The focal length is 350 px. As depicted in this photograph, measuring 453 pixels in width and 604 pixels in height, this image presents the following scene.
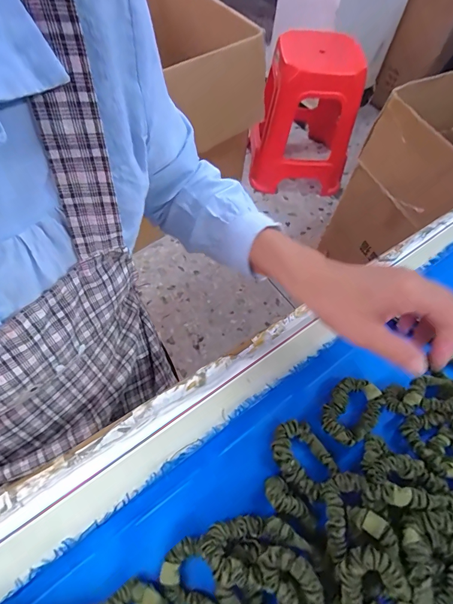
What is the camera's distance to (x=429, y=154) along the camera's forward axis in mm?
788

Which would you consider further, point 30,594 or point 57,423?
point 57,423

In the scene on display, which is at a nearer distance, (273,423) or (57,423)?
(273,423)

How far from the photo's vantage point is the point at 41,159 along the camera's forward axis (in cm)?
20.9

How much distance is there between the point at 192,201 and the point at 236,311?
83.9 cm

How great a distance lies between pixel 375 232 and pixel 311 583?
3.403 ft

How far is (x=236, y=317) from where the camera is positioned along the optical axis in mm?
1191

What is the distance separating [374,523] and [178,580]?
0.499ft

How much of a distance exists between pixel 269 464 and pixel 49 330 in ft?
0.71

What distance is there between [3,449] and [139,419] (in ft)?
0.50

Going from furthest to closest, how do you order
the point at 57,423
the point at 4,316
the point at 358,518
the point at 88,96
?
the point at 57,423 → the point at 358,518 → the point at 4,316 → the point at 88,96

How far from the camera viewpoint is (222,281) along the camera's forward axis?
4.132ft

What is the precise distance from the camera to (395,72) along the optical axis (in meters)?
1.65

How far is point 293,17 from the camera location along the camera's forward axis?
137.2cm

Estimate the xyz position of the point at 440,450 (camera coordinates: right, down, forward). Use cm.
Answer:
(19.3, 13.4, 31.4)

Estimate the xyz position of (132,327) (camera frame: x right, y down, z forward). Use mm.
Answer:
(-117, 32, 435)

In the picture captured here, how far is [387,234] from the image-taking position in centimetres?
104.6

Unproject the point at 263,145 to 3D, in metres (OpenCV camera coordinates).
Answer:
(0.152, -0.644, 1.437)

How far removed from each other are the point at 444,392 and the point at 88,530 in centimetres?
34.8

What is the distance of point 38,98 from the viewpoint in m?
0.19

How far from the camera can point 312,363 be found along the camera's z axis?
36.6 cm

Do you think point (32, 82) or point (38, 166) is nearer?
point (32, 82)

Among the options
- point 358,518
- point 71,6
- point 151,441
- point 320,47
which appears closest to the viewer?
point 71,6
